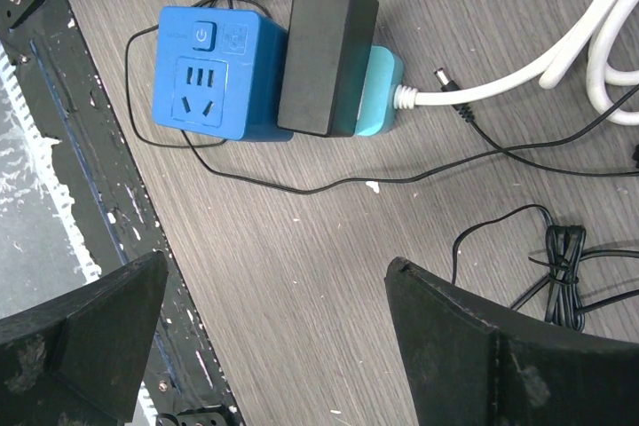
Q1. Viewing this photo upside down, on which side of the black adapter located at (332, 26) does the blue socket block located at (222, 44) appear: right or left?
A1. right

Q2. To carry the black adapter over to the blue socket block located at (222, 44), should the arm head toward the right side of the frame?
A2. no

